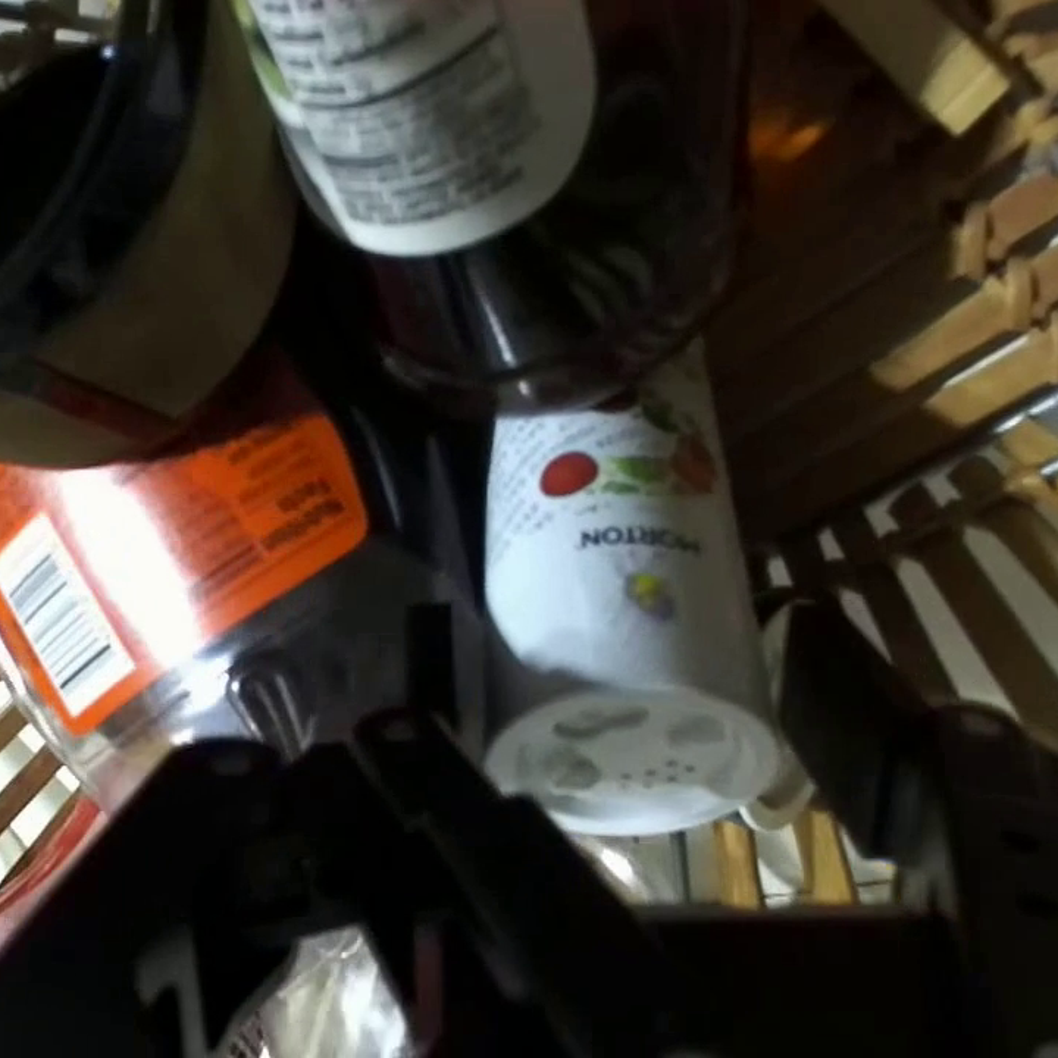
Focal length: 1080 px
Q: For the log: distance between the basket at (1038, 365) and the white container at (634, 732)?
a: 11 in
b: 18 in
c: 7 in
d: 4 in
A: d
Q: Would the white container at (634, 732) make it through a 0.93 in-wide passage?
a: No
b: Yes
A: a
